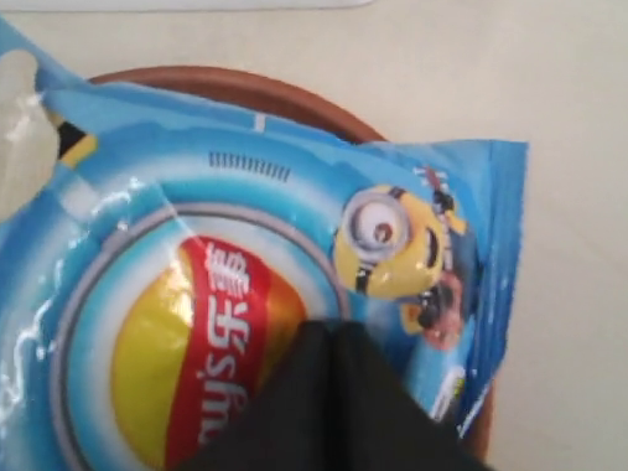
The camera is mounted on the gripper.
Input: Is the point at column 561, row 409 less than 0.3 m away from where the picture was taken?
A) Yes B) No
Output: A) Yes
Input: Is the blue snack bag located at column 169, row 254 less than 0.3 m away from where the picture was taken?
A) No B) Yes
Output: B) Yes
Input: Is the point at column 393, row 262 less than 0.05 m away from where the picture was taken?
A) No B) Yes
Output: A) No
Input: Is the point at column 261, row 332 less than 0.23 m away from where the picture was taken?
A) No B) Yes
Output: B) Yes
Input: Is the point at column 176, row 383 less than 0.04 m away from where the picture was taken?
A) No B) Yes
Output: A) No
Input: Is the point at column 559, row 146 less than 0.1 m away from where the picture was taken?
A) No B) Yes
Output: A) No
